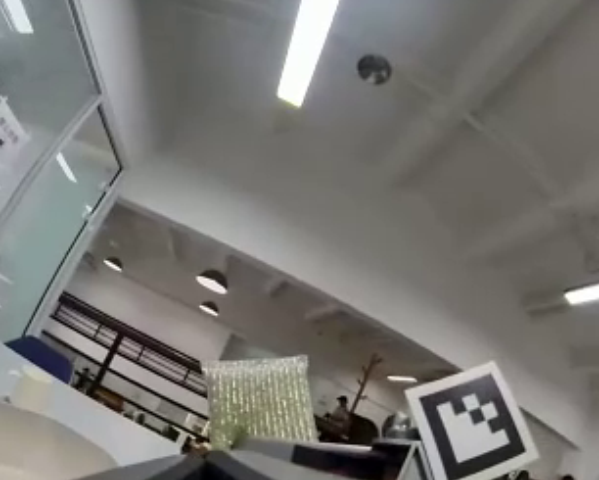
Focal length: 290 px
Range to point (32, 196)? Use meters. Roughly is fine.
approximately 1.5 m
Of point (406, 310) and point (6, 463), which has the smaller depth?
point (6, 463)
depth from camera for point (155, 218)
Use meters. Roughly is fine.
approximately 2.8 m
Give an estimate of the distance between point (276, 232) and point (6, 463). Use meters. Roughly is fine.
approximately 2.9 m
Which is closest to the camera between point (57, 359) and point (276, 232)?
point (57, 359)
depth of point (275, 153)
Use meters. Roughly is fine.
approximately 3.4 m
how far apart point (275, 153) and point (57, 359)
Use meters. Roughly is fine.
approximately 3.0 m
